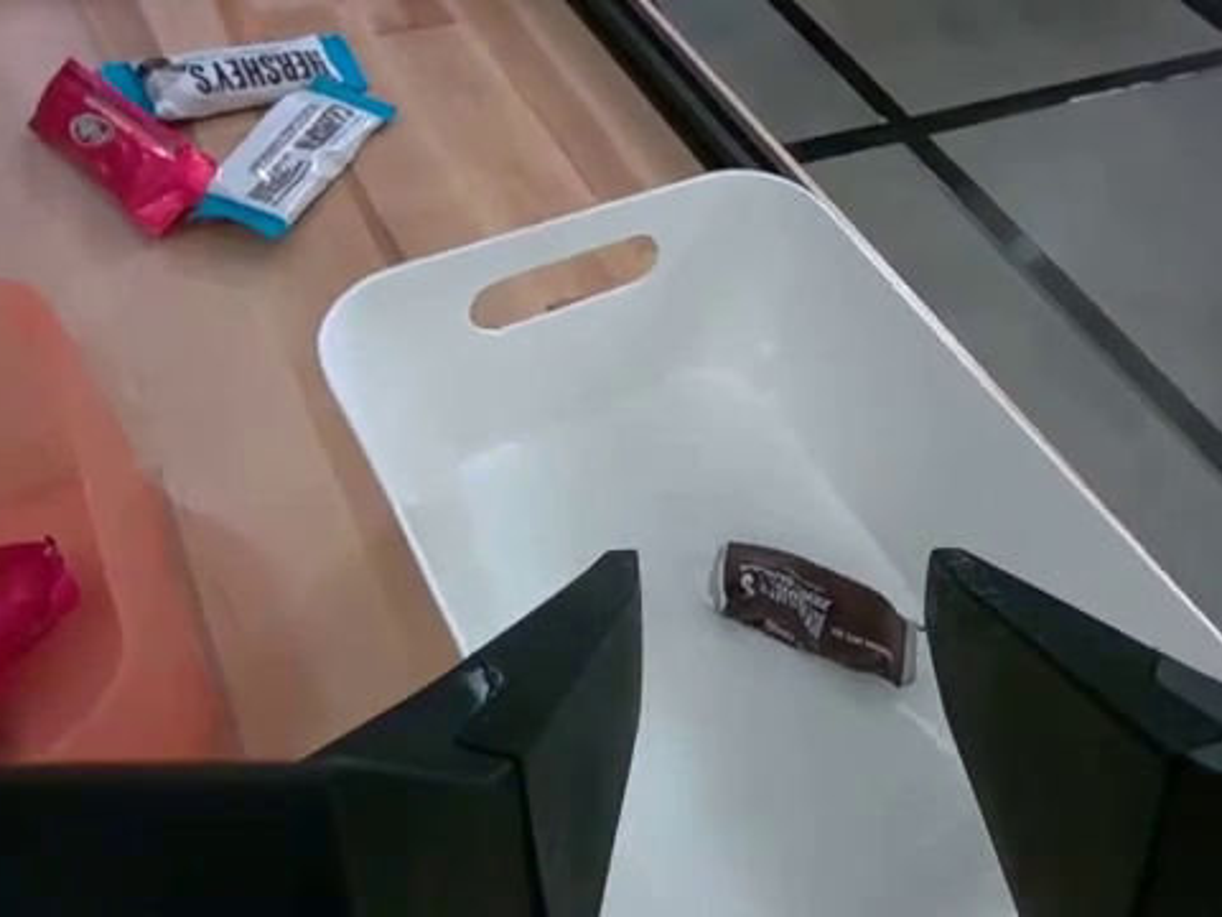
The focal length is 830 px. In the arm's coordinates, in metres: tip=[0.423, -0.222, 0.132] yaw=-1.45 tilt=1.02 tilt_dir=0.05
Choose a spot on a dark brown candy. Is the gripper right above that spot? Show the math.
Dark brown candy: pixel (787, 597)
Going straight down, the gripper lands at: (708, 829)
Gap right in the picture ≈ 0.019 m
Gap up in the picture ≈ 0.056 m
Picture right, in the arm's axes = (cos(yaw), sin(yaw)) = (cos(-1.45), sin(-1.45)) = (0.121, -0.993)
Picture up, in the arm's axes = (-sin(yaw), cos(yaw)) = (0.993, 0.121)
Move = gap right × picture right + gap up × picture up = 0.019 × (0.121, -0.993) + 0.056 × (0.993, 0.121) = (0.058, -0.012) m
Target = tip + move = (0.423, -0.222) + (0.058, -0.012) = (0.481, -0.234) m
Distance to move = √(0.058² + (-0.012)²) = 0.059 m
Lined up (within 0.02 m)? 0.059 ≥ 0.02, so no
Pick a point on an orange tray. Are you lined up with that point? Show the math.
Orange tray: pixel (29, 472)
Going straight down, the gripper lands at: (708, 829)
Gap right in the picture ≈ -0.196 m
Gap up in the picture ≈ 0.083 m
Picture right, in the arm's axes = (cos(yaw), sin(yaw)) = (cos(-1.45), sin(-1.45)) = (0.121, -0.993)
Picture up, in the arm's axes = (-sin(yaw), cos(yaw)) = (0.993, 0.121)
Move = gap right × picture right + gap up × picture up = -0.196 × (0.121, -0.993) + 0.083 × (0.993, 0.121) = (0.059, 0.205) m
Target = tip + move = (0.423, -0.222) + (0.059, 0.205) = (0.482, -0.017) m
Distance to move = √(0.059² + 0.205²) = 0.213 m
Lined up (within 0.02 m)? 0.213 ≥ 0.02, so no
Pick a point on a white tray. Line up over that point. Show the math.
White tray: pixel (747, 403)
Going straight down, the gripper lands at: (708, 829)
Gap right in the picture ≈ 0.010 m
Gap up in the picture ≈ 0.137 m
Picture right, in the arm's axes = (cos(yaw), sin(yaw)) = (cos(-1.45), sin(-1.45)) = (0.121, -0.993)
Picture up, in the arm's axes = (-sin(yaw), cos(yaw)) = (0.993, 0.121)
Move = gap right × picture right + gap up × picture up = 0.010 × (0.121, -0.993) + 0.137 × (0.993, 0.121) = (0.137, 0.007) m
Target = tip + move = (0.423, -0.222) + (0.137, 0.007) = (0.560, -0.215) m
Distance to move = √(0.137² + 0.007²) = 0.137 m
Lined up before the move (within 0.02 m)? 0.137 ≥ 0.02, so no
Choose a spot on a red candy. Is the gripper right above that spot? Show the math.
Red candy: pixel (136, 156)
Going straight down, the gripper lands at: (708, 829)
Gap right in the picture ≈ -0.213 m
Gap up in the picture ≈ 0.208 m
Picture right, in the arm's axes = (cos(yaw), sin(yaw)) = (cos(-1.45), sin(-1.45)) = (0.121, -0.993)
Picture up, in the arm's axes = (-sin(yaw), cos(yaw)) = (0.993, 0.121)
Move = gap right × picture right + gap up × picture up = -0.213 × (0.121, -0.993) + 0.208 × (0.993, 0.121) = (0.181, 0.237) m
Target = tip + move = (0.423, -0.222) + (0.181, 0.237) = (0.604, 0.015) m
Distance to move = √(0.181² + 0.237²) = 0.298 m
Lined up (within 0.02 m)? 0.298 ≥ 0.02, so no
